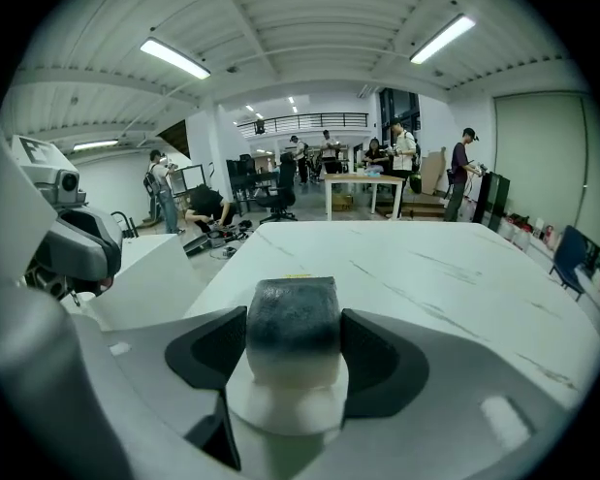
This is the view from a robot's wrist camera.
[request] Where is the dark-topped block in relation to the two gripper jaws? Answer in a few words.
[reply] Between the two jaws
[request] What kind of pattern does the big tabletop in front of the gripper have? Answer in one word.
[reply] Marbled
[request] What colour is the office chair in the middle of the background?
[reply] The office chair is black.
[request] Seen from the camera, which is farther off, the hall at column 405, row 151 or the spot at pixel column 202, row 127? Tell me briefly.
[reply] I think the spot at pixel column 202, row 127.
